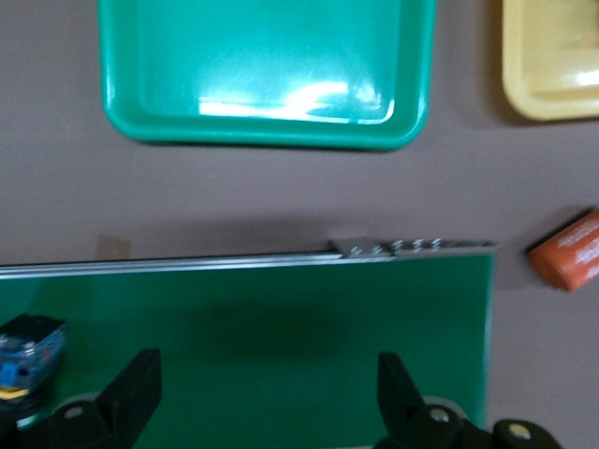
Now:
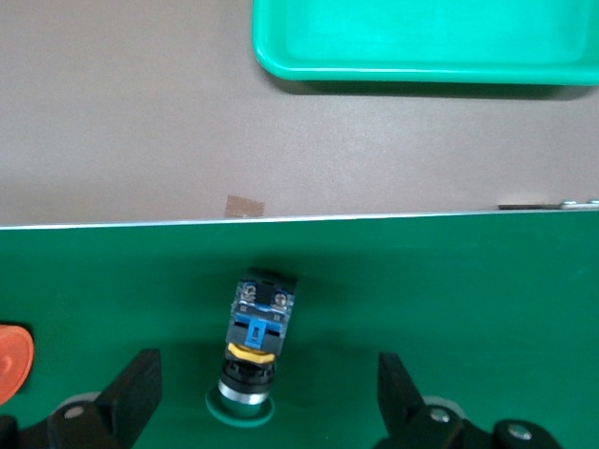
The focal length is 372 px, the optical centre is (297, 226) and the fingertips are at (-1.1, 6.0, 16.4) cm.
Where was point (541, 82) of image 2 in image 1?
[348, 146]
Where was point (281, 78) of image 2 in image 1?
[132, 137]
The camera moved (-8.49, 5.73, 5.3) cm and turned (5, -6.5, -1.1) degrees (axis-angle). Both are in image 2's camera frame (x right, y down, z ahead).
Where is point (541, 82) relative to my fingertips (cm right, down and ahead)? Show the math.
In image 1: (348, 146)
Lens distortion: small
Corrected for the turn = (348, 146) rotated by (-5, 6.5, 1.1) degrees = (392, 179)
Parallax in x = 392 − 541 = -149 px
Pixels from centre = 392 − 297 = 95 px
Depth = (focal length × move right − pixels from centre × move ahead) ÷ parallax = (372 × (-8.49) − 95 × 5.3) ÷ (-149) = (-3158.28 − 503.5) ÷ (-149) = -3661.78 ÷ (-149) = 24.6 cm
Right of the camera ≈ 16.4 cm
Down from the camera ≈ -9.6 cm
Offset = (right, down, depth) − fingertips = (16.4, -9.6, 24.6) − (-1.1, 6.0, 16.4) = (17.5, -15.6, 8.2) cm
Between the fingers? no
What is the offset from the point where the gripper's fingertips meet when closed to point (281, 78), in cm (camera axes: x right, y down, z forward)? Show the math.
In image 1: (132, 137)
Lens distortion: small
Corrected for the turn = (132, 137) rotated by (-5, 6.5, 1.1) degrees = (184, 171)
Parallax in x = 184 − 281 = -97 px
Pixels from centre = 184 − 297 = -113 px
Depth = (focal length × move right − pixels from centre × move ahead) ÷ parallax = (372 × (-8.49) − (-113) × 5.3) ÷ (-97) = (-3158.28 − (-598.9)) ÷ (-97) = -2559.38 ÷ (-97) = 26.4 cm
Right of the camera = (x − centre x) × depth ÷ focal length = (281 − 297) × 26.4 ÷ 372 = -1.1 cm
Down from the camera = (y − centre y) × depth ÷ focal length = (78 − 226) × 26.4 ÷ 372 = -10.5 cm
Offset = (right, down, depth) − fingertips = (-1.1, -10.5, 26.4) − (-1.1, 6.0, 16.4) = (0.0, -16.5, 10.0) cm
Between the fingers? no
